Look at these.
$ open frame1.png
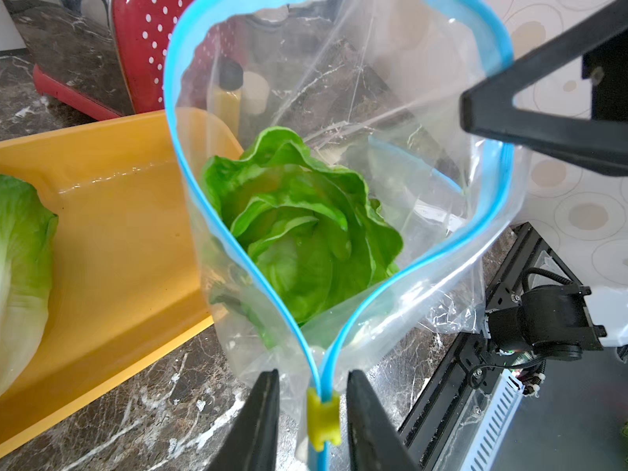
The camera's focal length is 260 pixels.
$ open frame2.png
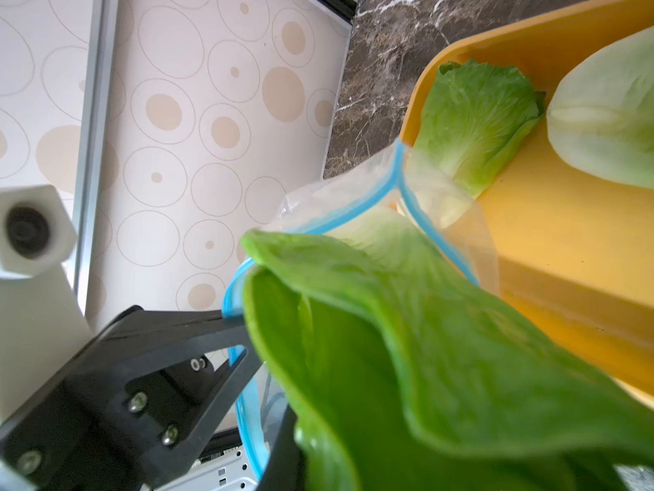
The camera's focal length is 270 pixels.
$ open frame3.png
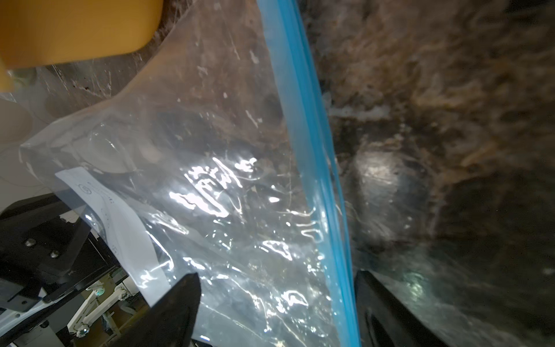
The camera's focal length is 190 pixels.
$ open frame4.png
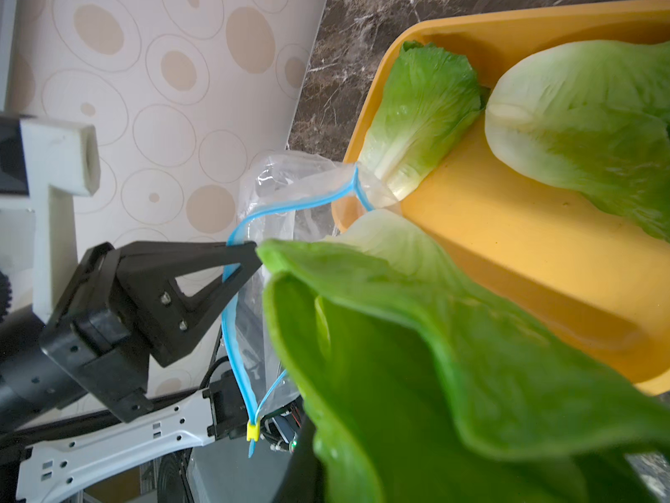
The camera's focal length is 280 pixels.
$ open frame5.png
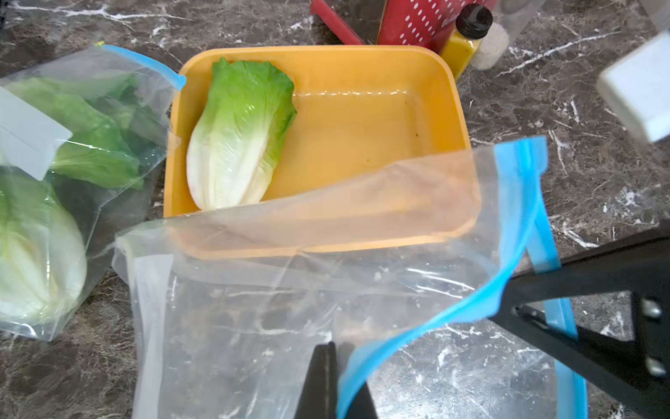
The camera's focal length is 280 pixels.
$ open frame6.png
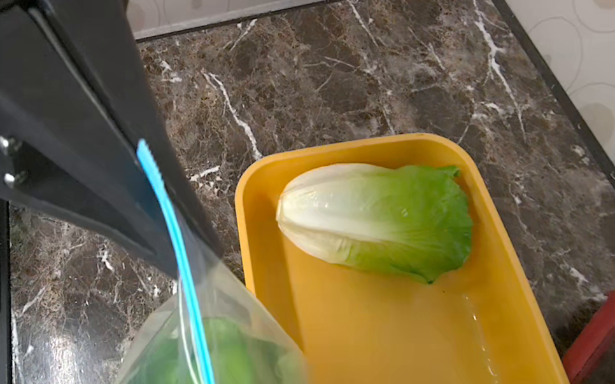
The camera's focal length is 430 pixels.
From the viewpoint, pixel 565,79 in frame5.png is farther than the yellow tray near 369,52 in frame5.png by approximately 10.1 cm.
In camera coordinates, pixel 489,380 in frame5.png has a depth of 34.7 cm.
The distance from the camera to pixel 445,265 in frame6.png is 43.3 cm.
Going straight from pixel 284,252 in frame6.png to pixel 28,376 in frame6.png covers 29.8 cm.
